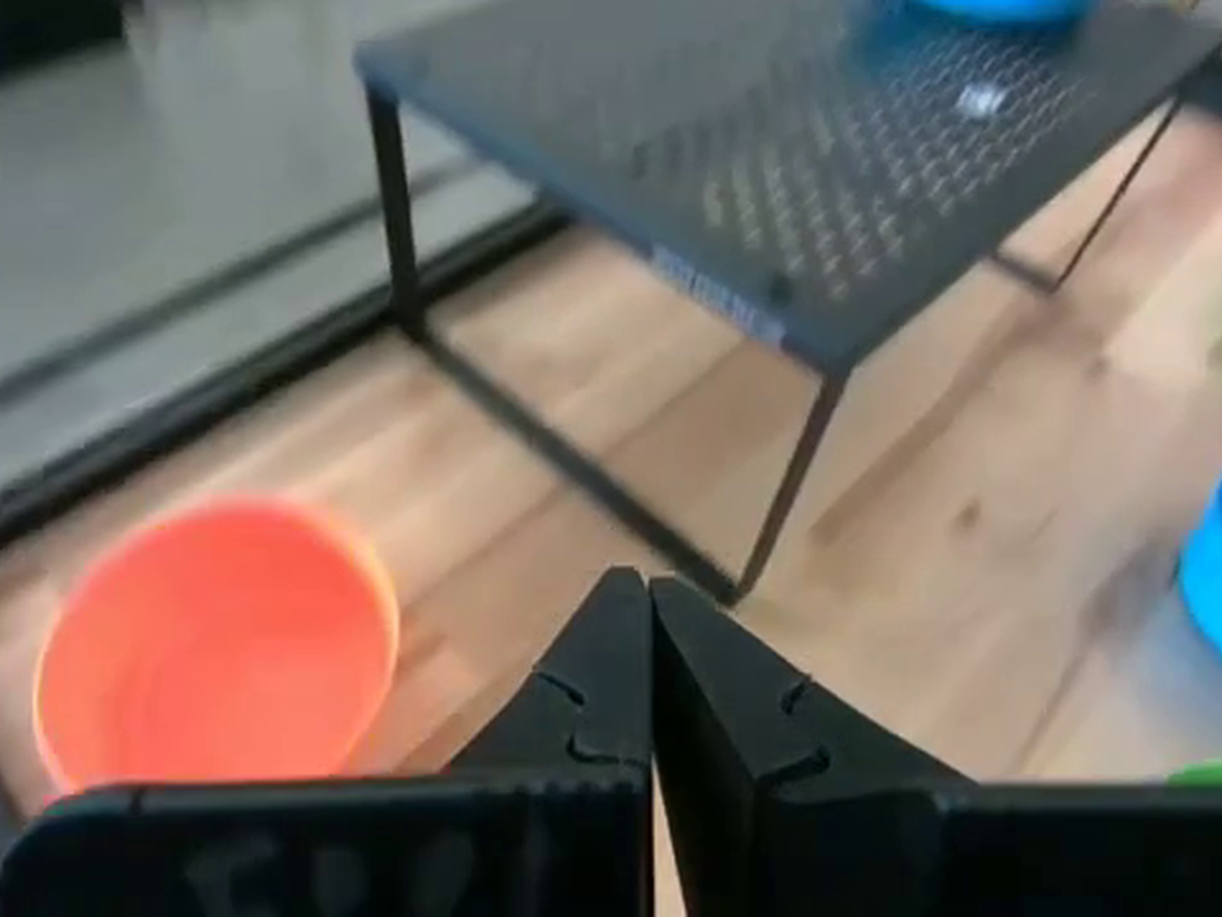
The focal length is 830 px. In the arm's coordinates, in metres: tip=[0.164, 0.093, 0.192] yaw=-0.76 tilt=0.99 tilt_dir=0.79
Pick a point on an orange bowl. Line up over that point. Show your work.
Orange bowl: pixel (217, 635)
Where the gripper would land: (599, 890)
Error right in the picture ~ -0.148 m
Error up in the picture ~ 0.089 m
Picture right, in the arm's axes = (cos(yaw), sin(yaw)) = (cos(-0.76), sin(-0.76)) = (0.725, -0.689)
Picture up, in the arm's axes = (-sin(yaw), cos(yaw)) = (0.689, 0.725)
Move = error right * picture right + error up * picture up = -0.148 * (0.725, -0.689) + 0.089 * (0.689, 0.725) = (-0.046, 0.166) m
Goal = tip + move = (0.164, 0.093) + (-0.046, 0.166) = (0.118, 0.259) m
Distance to move = sqrt((-0.046)**2 + 0.166**2) = 0.172 m
Lined up before the move (within 0.02 m)? 0.172 >= 0.02, so no
